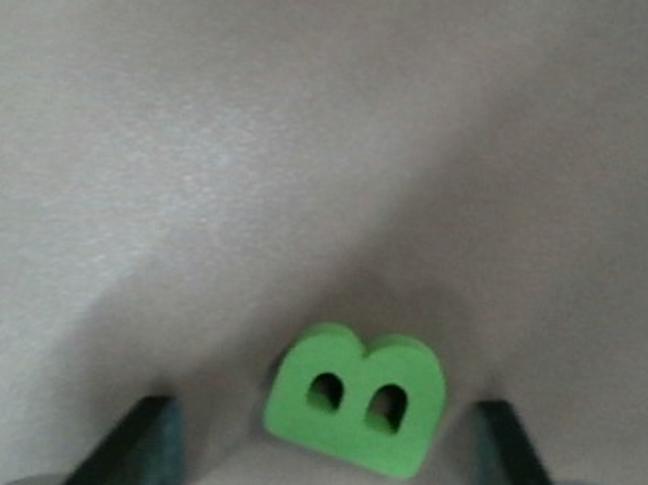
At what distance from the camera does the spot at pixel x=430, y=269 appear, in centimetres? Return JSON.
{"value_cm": 14.5}

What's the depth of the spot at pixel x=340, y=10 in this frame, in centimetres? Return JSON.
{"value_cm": 13.5}

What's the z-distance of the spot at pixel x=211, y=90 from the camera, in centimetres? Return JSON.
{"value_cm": 14.0}

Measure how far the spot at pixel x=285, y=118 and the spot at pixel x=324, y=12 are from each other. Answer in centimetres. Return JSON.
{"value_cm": 2.0}

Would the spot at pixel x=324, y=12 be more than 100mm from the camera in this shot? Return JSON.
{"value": true}

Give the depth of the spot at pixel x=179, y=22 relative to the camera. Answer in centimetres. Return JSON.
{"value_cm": 13.7}

